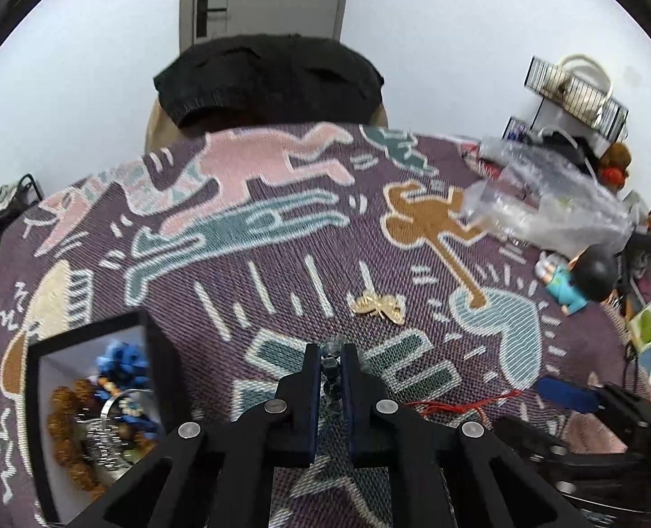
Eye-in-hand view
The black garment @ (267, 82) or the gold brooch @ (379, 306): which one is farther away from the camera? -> I'd go with the black garment.
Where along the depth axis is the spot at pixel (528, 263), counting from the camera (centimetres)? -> Looks like 27.6 centimetres.
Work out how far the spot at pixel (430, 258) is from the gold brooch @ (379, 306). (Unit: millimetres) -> 87 millimetres
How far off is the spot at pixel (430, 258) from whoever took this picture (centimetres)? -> It's 25.7 centimetres away.
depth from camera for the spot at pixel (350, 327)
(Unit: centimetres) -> 20.0 centimetres from the camera.
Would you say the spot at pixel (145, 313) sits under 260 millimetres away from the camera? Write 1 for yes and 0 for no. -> 1
